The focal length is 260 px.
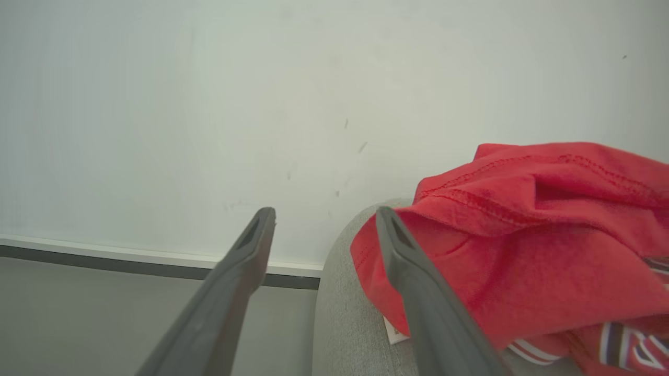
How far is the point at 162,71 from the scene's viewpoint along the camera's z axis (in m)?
0.371

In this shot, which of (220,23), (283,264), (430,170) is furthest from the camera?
(283,264)

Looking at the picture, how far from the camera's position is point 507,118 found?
15.87 inches

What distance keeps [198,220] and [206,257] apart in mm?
89

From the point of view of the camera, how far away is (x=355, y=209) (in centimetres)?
48.4

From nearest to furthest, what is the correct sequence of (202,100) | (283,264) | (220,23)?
(220,23) → (202,100) → (283,264)

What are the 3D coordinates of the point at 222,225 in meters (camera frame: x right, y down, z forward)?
(-0.223, 0.035, 0.500)

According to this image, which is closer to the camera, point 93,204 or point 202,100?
point 202,100

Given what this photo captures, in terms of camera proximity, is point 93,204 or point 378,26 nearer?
point 378,26

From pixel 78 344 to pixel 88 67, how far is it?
0.457m

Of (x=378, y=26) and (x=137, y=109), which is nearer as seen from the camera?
(x=378, y=26)

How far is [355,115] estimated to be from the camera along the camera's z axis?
40.3cm

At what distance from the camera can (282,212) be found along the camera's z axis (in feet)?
1.597

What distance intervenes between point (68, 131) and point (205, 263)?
1.093 feet

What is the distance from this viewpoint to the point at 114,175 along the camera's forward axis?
0.449 m

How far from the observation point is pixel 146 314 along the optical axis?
46.9 cm

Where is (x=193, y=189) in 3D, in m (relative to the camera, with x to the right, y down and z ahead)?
(-0.261, -0.035, 0.463)

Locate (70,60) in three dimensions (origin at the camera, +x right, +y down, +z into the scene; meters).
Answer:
(-0.407, -0.227, 0.358)

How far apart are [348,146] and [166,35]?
1.023ft

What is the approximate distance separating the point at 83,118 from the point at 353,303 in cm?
52.9

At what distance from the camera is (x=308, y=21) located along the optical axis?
0.342 meters

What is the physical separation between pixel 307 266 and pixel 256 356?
0.189m

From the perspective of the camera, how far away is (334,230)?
1.656 feet
